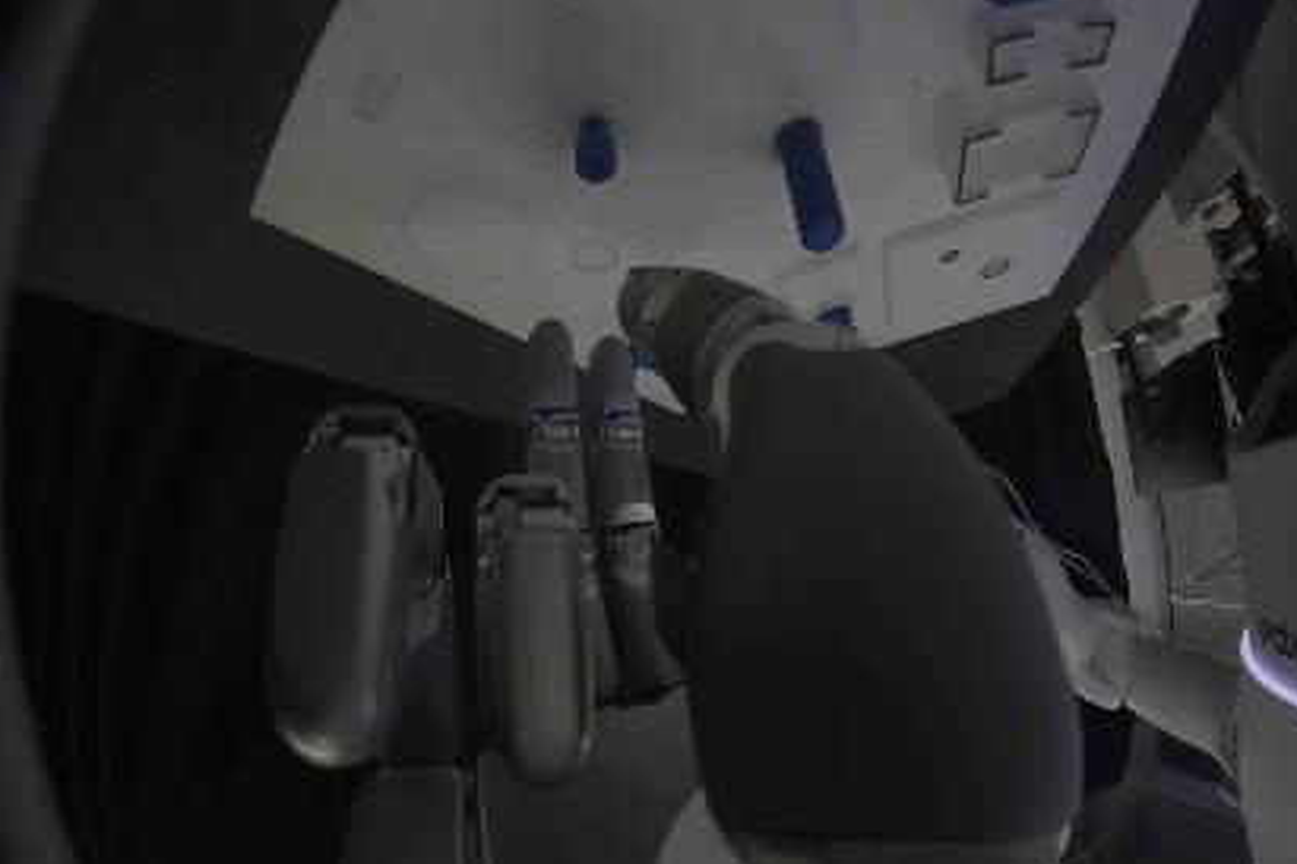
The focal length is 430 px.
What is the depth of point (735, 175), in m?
0.151
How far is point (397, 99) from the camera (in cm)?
9.9
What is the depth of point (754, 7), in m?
0.092
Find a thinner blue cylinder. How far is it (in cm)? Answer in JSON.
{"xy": [817, 213], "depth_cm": 12.4}
